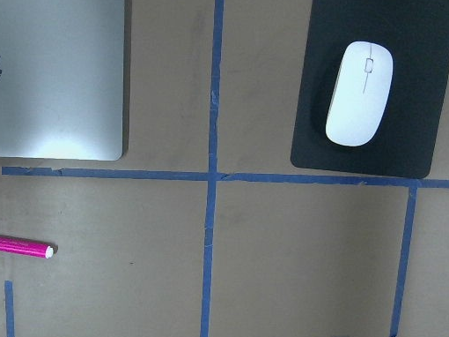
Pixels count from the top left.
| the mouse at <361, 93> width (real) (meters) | 0.060 |
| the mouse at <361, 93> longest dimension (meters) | 0.113 |
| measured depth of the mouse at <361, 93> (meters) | 0.441 |
